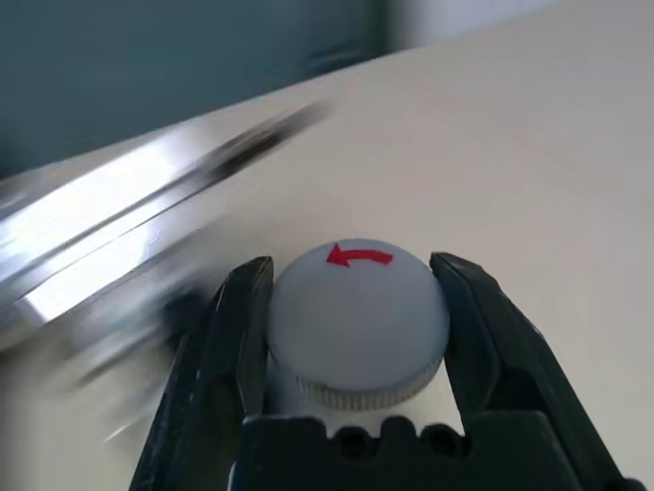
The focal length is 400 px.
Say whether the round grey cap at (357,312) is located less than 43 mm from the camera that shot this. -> no
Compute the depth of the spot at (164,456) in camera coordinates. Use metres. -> about 0.063 m
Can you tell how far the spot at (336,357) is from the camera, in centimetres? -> about 9.7 cm
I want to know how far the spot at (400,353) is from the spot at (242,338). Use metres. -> about 0.038 m
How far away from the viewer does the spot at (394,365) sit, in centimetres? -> about 9.5 cm
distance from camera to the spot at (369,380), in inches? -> about 3.7 in
